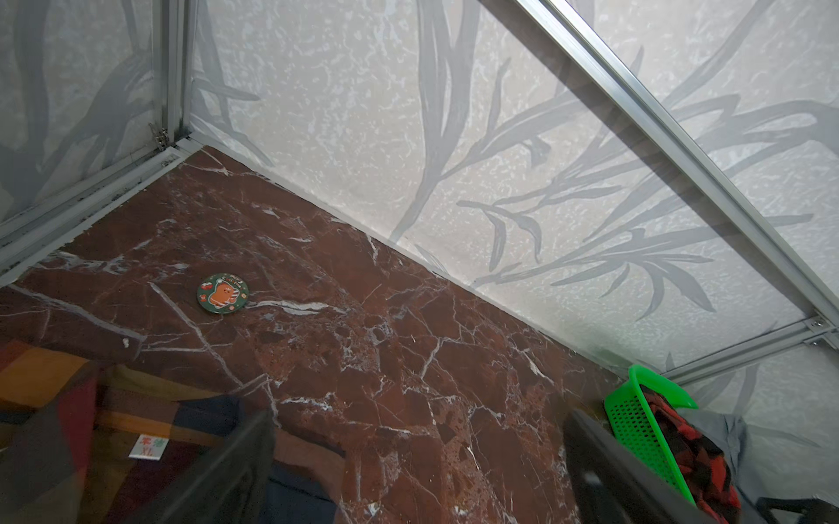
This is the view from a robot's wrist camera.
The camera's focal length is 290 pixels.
The small round badge at column 223, row 290 is at a depth of 33.7 cm.
To bring the tool in line with the small round badge at column 223, row 290, nudge it left.
